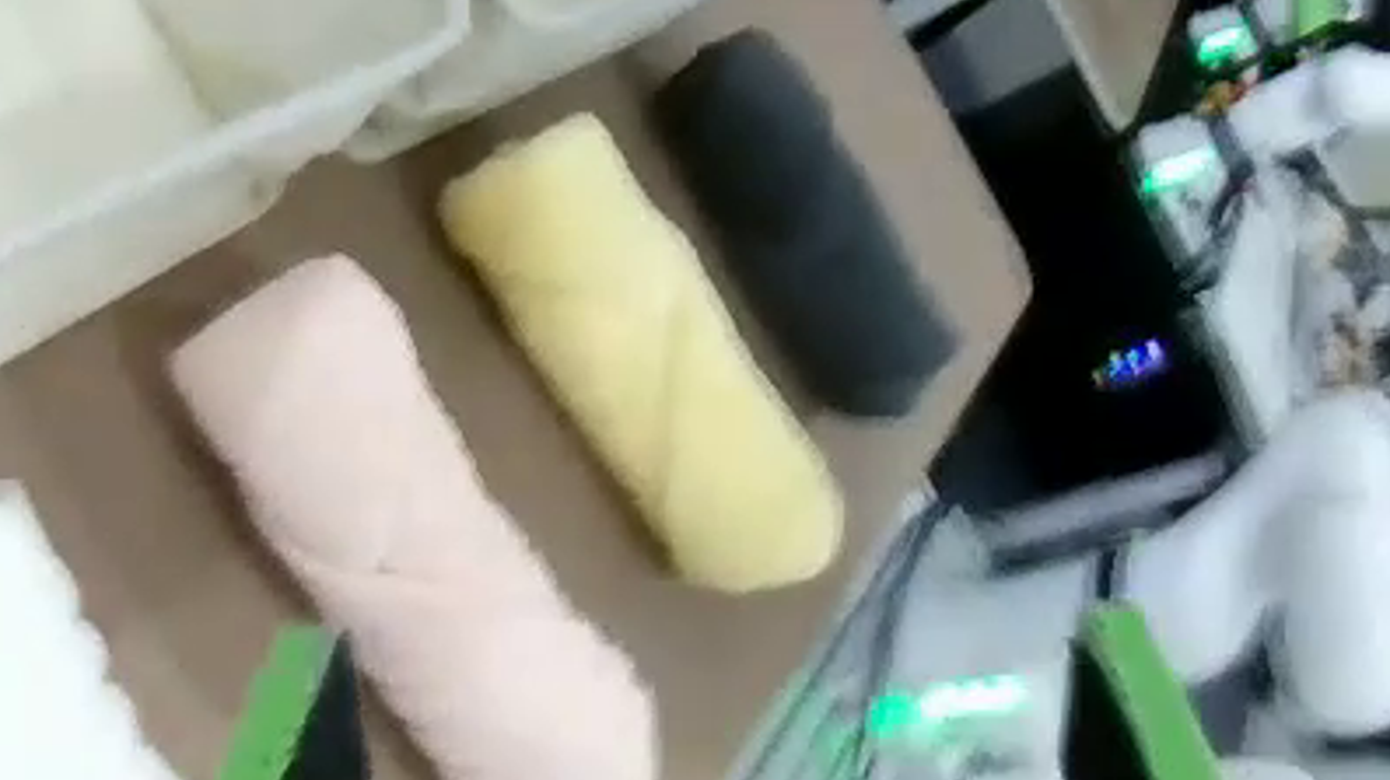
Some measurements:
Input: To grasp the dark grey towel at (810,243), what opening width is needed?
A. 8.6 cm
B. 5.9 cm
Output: A. 8.6 cm
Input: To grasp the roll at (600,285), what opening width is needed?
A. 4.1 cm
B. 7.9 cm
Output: B. 7.9 cm
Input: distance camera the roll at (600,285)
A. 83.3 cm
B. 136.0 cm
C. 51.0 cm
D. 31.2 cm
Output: C. 51.0 cm
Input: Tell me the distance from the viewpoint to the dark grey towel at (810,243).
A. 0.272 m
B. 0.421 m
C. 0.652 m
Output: C. 0.652 m
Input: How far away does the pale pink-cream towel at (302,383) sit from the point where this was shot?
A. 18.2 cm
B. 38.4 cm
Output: B. 38.4 cm
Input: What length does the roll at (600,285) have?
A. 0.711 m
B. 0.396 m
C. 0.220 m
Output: C. 0.220 m
